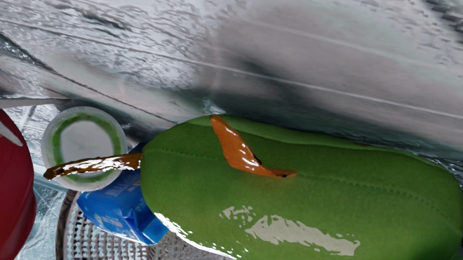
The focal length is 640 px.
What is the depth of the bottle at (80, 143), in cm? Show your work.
Opposite edges: (41, 148), (129, 148)
Actual size ~ 8.1 cm
Size in pixels = 129 - 41 = 88 px
Distance from the camera = focal length * actual size / size in pixels = 640 * 8.1 / 88 = 58.9 cm
